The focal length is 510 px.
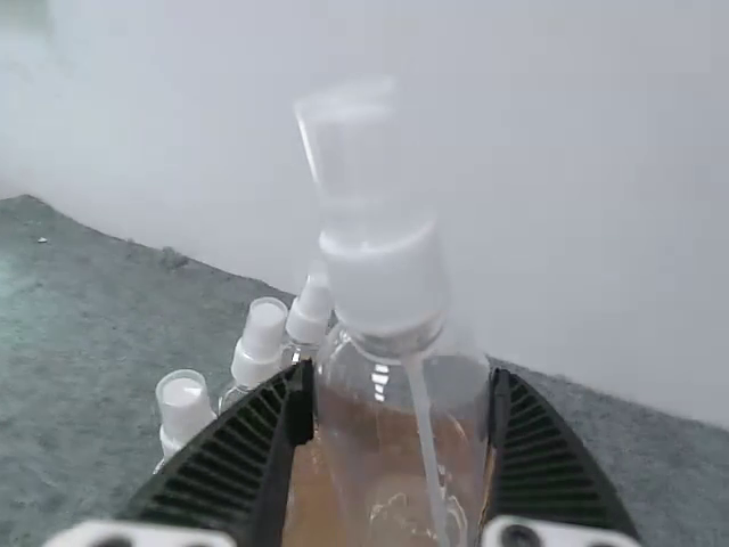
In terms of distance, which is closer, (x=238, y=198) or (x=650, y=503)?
(x=650, y=503)

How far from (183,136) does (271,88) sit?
12.7cm

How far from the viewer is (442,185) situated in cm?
45.9

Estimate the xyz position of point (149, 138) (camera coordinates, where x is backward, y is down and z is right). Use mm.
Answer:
(-558, -147, -243)

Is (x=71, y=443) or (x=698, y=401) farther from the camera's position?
(x=698, y=401)

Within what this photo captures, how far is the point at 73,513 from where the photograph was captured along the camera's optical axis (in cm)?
29.3

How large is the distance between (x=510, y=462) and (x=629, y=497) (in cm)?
33.8

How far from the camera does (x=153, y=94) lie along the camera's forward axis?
0.528 metres

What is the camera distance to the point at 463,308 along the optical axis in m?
0.522

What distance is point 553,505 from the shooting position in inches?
3.26

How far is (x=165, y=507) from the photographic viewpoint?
0.081 metres

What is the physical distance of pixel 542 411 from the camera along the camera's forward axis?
108 millimetres

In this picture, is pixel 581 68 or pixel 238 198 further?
pixel 238 198

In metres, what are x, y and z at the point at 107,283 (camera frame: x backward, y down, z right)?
(-0.494, 0.008, -0.256)

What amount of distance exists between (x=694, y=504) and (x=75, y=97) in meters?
0.700

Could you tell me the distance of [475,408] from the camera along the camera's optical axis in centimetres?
11.7

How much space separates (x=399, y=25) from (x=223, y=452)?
383mm

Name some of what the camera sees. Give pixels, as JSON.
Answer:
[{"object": "dip tube", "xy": [422, 446]}]
